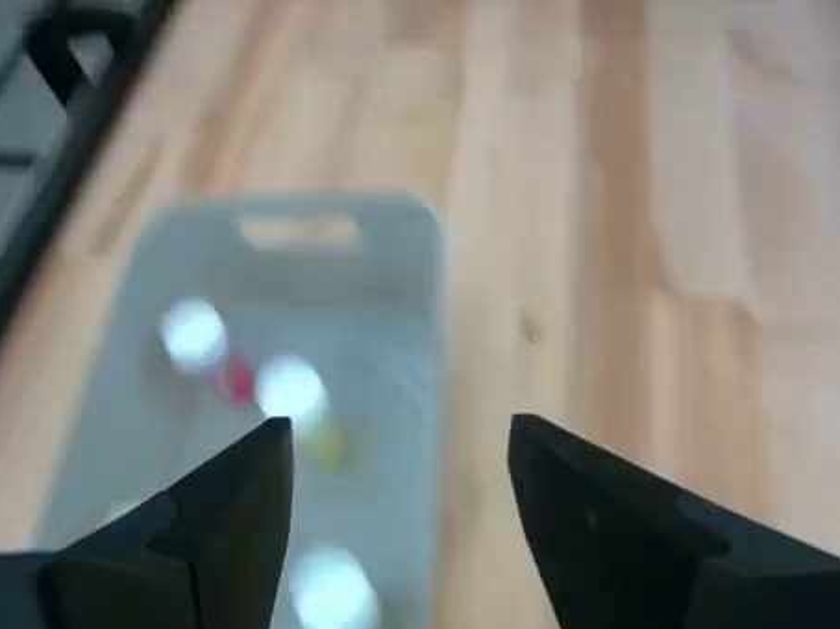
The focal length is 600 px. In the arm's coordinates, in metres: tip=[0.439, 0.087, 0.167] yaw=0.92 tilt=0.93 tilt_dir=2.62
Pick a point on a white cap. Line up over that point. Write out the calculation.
White cap: pixel (189, 330)
Spot straight below the gripper: (448, 603)
Offset right in the image ≈ -0.100 m
Offset up in the image ≈ 0.102 m
Image right, in the arm's axes = (cos(yaw), sin(yaw)) = (cos(0.92), sin(0.92)) = (0.606, 0.796)
Image up, in the arm's axes = (-sin(yaw), cos(yaw)) = (-0.796, 0.606)
Move = offset right · image right + offset up · image up = -0.100 · (0.606, 0.796) + 0.102 · (-0.796, 0.606) = (-0.142, -0.018) m
New position = tip + move = (0.439, 0.087) + (-0.142, -0.018) = (0.297, 0.069) m
Length of the move = √((-0.142)² + (-0.018)²) = 0.143 m
Lined up before the move (within 0.02 m)? 0.143 ≥ 0.02, so no
